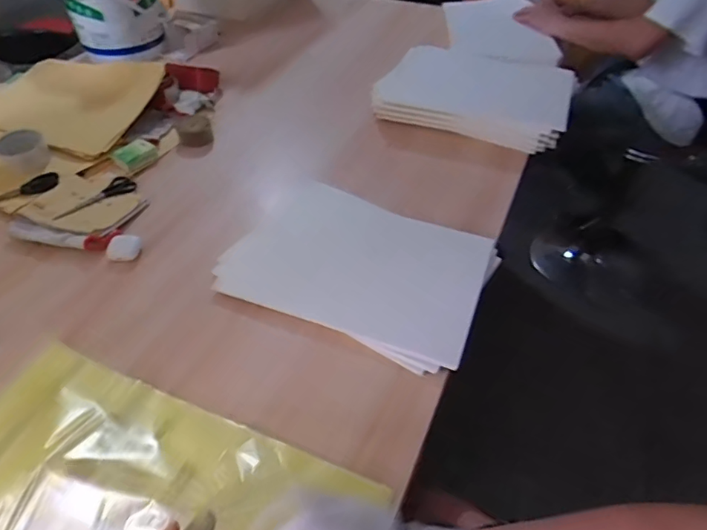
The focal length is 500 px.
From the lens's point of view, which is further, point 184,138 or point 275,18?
point 275,18

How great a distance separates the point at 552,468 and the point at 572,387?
0.905 feet

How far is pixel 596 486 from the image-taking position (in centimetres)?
166.5

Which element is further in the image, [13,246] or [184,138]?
[184,138]

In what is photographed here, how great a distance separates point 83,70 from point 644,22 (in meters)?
1.222

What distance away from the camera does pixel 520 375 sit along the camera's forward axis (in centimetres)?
176.7

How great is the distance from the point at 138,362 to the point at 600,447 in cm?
156.5

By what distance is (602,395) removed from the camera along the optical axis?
1.708m

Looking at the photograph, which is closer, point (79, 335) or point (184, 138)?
point (79, 335)

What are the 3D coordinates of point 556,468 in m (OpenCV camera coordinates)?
(0.674, 0.677, 1.706)

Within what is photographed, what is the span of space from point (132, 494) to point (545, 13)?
130.4 cm

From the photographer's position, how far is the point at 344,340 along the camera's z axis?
2.271 feet

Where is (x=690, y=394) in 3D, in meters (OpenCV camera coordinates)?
(1.052, 0.406, 1.619)

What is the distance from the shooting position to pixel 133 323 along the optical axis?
0.726 meters

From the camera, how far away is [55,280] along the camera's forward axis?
759mm

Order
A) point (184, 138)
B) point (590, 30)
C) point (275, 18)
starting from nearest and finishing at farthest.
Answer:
1. point (184, 138)
2. point (590, 30)
3. point (275, 18)

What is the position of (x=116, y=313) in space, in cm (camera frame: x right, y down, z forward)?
(-35.1, 7.2, 73.0)

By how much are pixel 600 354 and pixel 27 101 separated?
5.857 ft

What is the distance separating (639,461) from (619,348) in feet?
1.190

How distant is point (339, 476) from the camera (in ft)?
1.822

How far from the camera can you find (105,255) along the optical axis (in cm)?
79.3

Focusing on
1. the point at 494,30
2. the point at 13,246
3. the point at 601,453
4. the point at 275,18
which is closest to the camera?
the point at 13,246

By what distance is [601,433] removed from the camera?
1.696 metres
